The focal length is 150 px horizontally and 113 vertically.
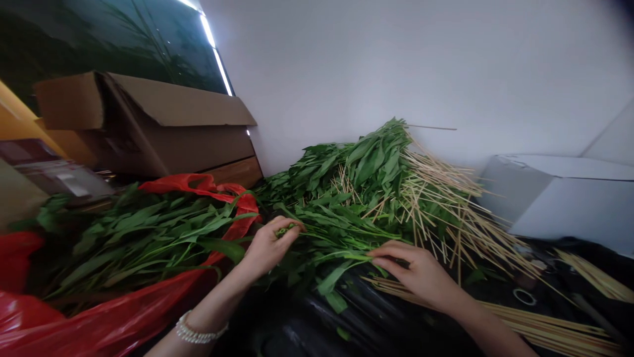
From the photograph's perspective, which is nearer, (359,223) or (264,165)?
(359,223)

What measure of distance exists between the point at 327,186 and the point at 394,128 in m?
0.333

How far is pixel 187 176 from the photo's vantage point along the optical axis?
1.075 ft

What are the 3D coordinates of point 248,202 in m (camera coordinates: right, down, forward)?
(-0.153, 0.059, 0.321)

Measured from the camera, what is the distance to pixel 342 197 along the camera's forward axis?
517 mm

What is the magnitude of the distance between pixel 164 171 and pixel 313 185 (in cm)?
43.7

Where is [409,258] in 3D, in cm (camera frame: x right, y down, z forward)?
(12.6, 14.8, 22.3)

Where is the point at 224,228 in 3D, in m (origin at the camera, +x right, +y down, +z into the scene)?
(-0.194, 0.124, 0.307)

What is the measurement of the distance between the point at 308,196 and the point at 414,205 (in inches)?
14.06

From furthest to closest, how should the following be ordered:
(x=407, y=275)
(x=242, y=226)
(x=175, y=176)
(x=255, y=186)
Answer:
(x=255, y=186) > (x=175, y=176) > (x=242, y=226) > (x=407, y=275)

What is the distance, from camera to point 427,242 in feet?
1.267

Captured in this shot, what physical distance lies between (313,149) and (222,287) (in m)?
0.557

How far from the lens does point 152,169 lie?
40.8cm

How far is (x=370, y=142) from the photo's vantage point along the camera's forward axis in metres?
0.424

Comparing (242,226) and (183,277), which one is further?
(242,226)

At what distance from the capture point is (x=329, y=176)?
23.50 inches

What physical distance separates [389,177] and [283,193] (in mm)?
424

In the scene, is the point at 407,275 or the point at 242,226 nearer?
the point at 407,275

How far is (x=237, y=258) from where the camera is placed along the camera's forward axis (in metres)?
0.222

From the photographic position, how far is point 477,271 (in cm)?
29.4

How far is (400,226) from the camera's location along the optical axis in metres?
0.446

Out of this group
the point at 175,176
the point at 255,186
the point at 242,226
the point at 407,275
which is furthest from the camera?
the point at 255,186

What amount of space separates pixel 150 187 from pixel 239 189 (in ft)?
0.690
